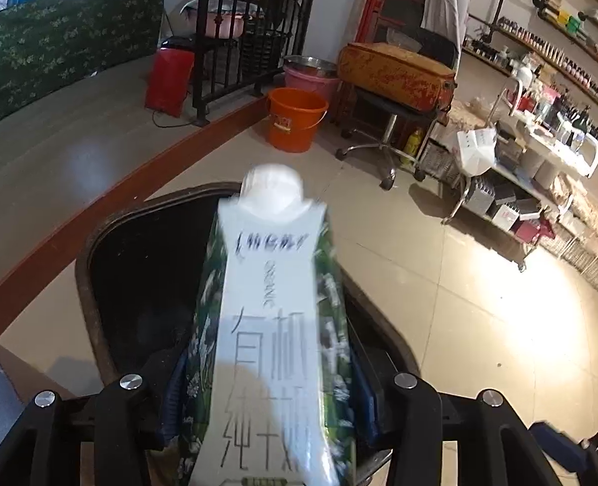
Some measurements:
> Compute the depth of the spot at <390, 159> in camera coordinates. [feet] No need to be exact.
About 5 ft
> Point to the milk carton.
<268, 349>
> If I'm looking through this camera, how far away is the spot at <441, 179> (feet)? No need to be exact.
About 5 ft
